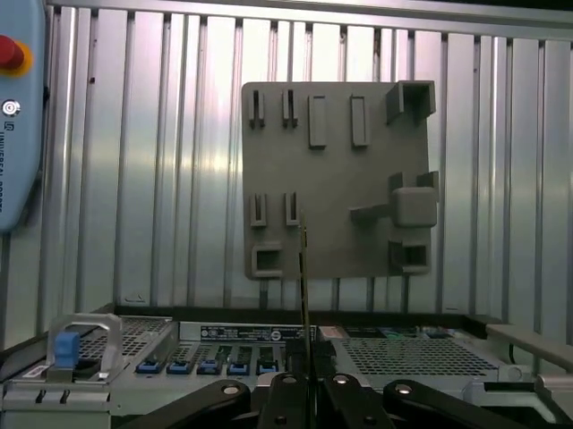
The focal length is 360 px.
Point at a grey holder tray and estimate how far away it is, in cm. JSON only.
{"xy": [335, 151], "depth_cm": 38.9}
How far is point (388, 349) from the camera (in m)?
0.31
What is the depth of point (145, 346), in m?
0.29
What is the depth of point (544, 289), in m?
0.41
